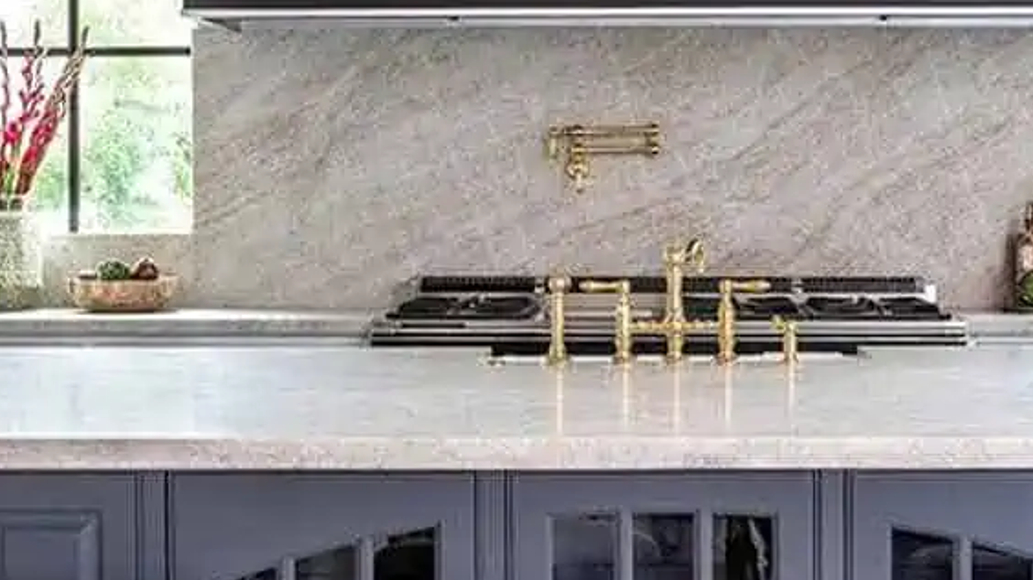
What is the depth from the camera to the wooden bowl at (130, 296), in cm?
507.4
